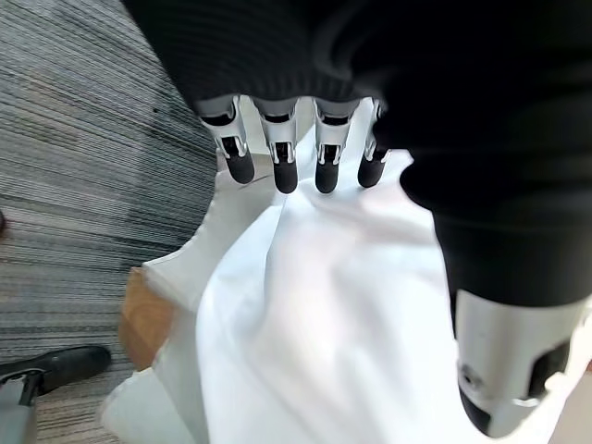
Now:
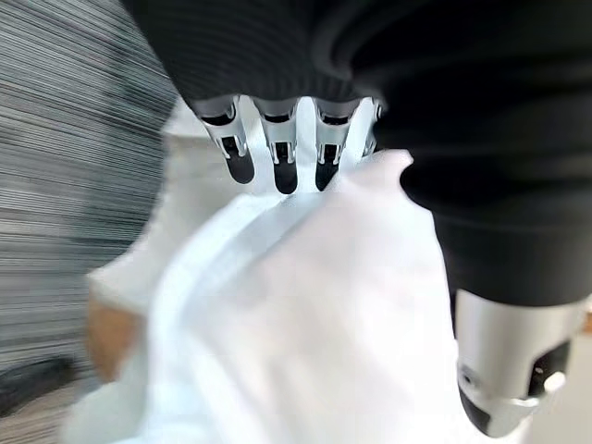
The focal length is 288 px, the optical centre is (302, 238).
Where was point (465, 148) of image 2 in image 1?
on the gripper
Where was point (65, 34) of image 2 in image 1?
[124, 55]
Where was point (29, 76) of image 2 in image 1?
[86, 88]
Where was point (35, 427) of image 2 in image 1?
[65, 412]
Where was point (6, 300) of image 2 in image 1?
[52, 292]
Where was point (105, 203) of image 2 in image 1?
[146, 208]
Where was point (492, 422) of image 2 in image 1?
on the gripper
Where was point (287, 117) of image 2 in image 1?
on the gripper
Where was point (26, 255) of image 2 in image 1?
[73, 252]
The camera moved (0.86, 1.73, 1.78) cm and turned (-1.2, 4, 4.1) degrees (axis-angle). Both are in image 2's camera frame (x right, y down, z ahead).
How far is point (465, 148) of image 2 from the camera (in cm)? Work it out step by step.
In image 1: it moves with the camera, so can't triangulate
Estimated depth ≈ 5.1 cm
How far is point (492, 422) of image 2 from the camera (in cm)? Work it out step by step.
In image 1: it moves with the camera, so can't triangulate
Estimated depth ≈ 7.5 cm
